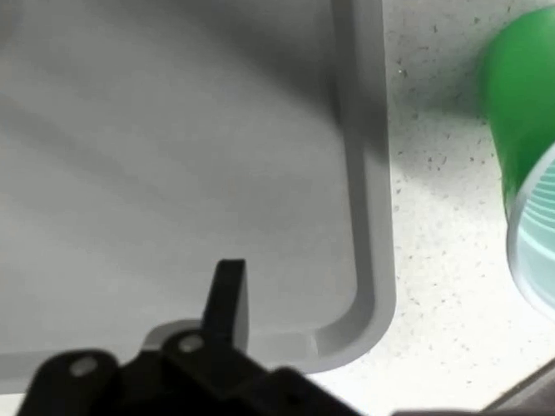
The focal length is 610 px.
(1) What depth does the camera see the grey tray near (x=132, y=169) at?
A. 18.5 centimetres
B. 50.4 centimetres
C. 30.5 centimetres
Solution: C. 30.5 centimetres
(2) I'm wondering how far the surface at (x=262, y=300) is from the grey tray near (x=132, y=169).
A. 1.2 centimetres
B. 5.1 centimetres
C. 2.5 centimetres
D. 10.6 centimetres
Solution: D. 10.6 centimetres
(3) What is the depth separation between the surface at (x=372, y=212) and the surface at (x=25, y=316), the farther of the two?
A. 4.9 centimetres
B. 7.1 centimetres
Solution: B. 7.1 centimetres
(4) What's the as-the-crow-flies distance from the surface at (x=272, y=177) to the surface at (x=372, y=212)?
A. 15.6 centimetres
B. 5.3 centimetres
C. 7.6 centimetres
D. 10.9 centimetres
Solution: B. 5.3 centimetres
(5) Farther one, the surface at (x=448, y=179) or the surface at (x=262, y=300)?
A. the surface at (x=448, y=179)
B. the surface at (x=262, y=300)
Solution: B. the surface at (x=262, y=300)
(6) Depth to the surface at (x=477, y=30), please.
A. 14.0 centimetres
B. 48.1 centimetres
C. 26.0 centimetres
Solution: C. 26.0 centimetres
